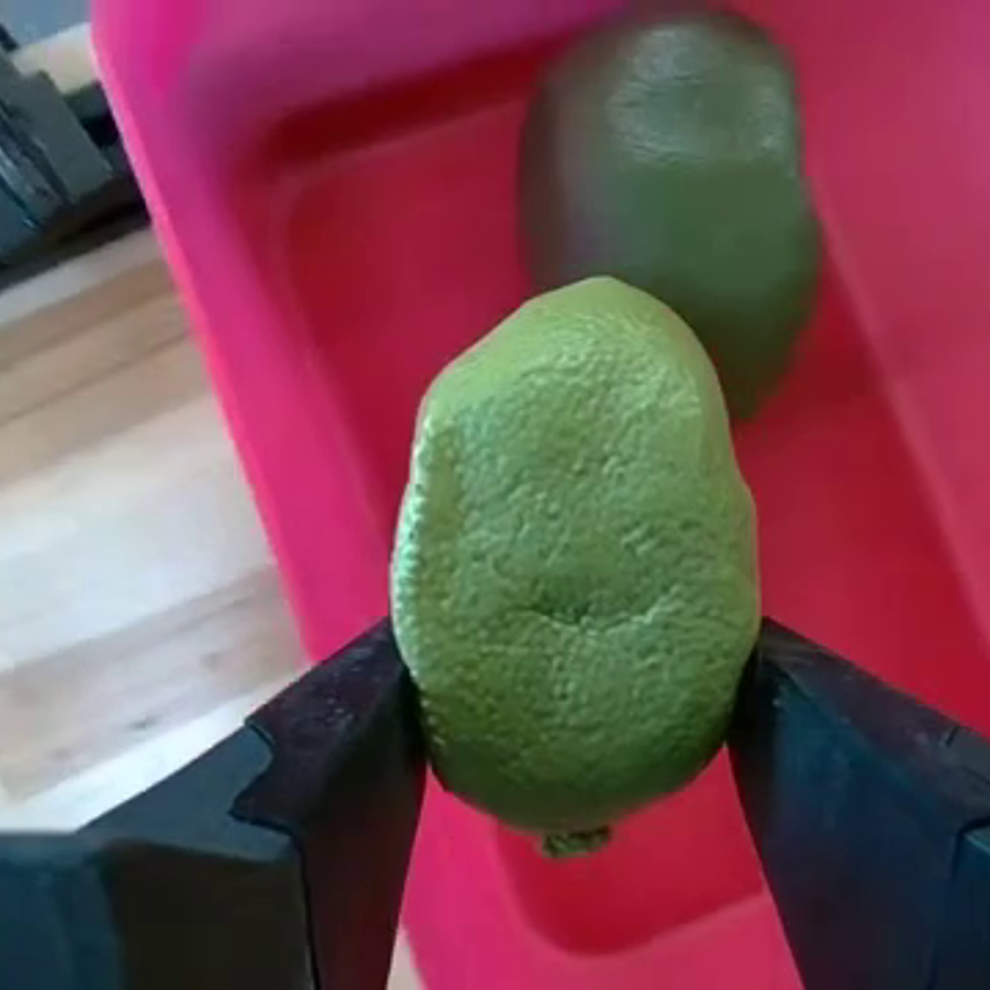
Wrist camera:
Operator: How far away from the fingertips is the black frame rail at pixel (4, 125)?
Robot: 5.5 inches
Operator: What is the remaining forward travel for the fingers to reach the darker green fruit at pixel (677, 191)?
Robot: 1.9 inches
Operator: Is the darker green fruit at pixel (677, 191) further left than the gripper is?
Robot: nope
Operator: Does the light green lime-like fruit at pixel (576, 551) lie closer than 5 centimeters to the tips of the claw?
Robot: yep
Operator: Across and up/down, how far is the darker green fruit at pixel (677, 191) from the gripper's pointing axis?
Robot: right: 0.7 inches / up: 2.1 inches
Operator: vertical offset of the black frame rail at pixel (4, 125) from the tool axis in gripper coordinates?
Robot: up: 2.6 inches
